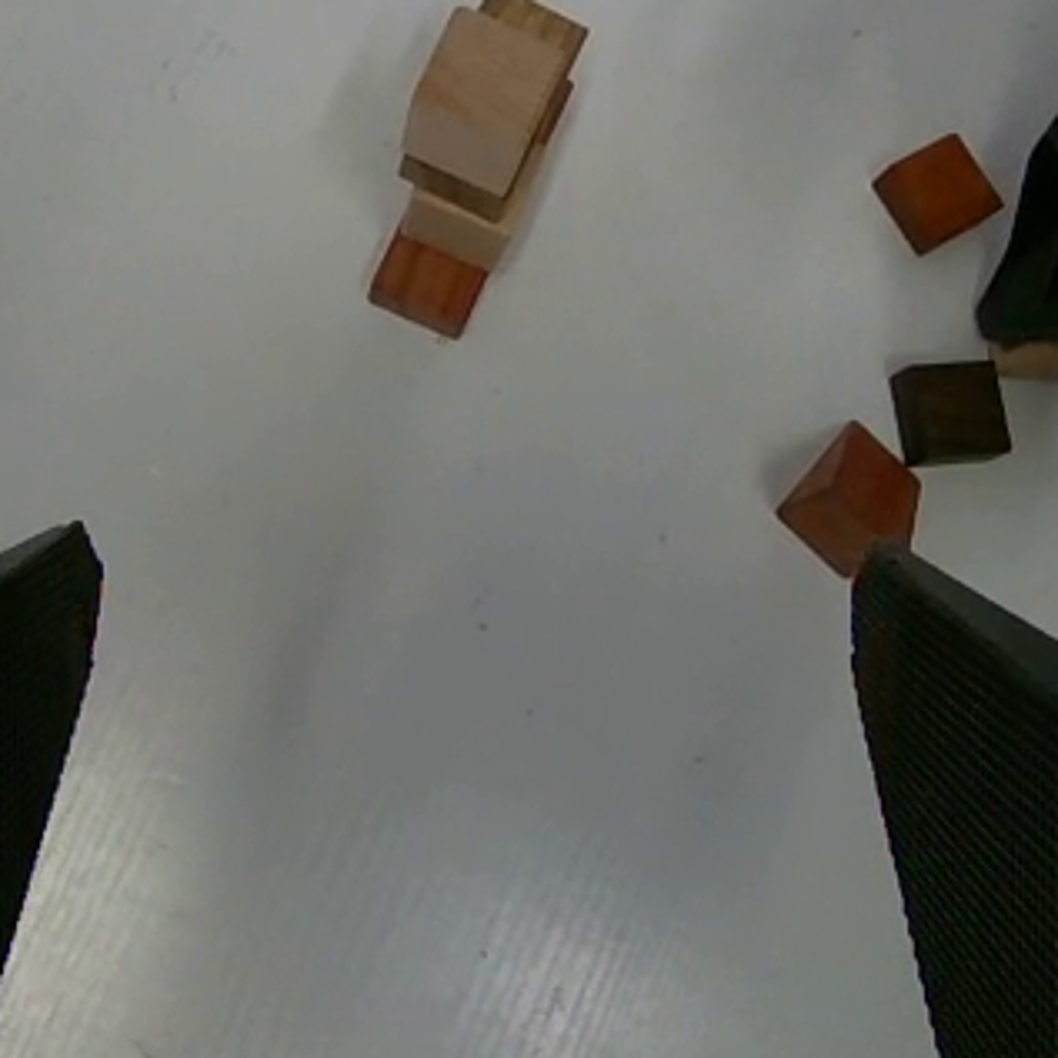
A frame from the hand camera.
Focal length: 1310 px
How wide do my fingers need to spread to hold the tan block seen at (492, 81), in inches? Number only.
1.1

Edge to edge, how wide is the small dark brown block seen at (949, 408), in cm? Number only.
3.2

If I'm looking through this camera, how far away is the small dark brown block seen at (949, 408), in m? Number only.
0.401

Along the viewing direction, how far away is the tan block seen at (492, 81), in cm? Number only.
31.5

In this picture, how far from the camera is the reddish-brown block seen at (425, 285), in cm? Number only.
38.0

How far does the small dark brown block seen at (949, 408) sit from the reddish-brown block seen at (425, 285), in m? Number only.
0.165

